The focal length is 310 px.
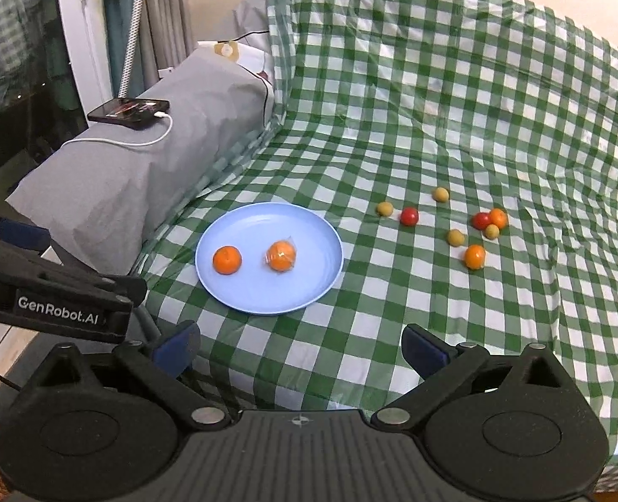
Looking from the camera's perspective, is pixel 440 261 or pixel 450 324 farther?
pixel 440 261

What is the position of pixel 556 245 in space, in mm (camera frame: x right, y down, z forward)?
(470, -11, 460)

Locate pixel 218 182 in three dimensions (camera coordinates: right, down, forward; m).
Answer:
(-0.161, -0.122, 0.536)

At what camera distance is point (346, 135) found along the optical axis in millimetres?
680

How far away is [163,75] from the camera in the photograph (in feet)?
2.538

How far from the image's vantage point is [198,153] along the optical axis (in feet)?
1.599

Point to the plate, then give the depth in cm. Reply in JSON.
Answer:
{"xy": [304, 296], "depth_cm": 38.9}

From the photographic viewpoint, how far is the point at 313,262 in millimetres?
426

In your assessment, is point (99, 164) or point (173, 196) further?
point (173, 196)

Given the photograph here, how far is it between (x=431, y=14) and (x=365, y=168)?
41.3cm

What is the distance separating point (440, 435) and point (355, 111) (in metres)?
0.729

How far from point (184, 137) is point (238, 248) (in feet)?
0.671

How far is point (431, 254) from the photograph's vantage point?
0.455m

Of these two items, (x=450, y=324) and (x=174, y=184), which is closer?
(x=450, y=324)

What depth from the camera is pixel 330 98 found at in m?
0.682

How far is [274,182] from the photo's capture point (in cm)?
54.2

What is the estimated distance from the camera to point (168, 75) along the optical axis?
518mm

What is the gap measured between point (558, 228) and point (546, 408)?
0.630 meters
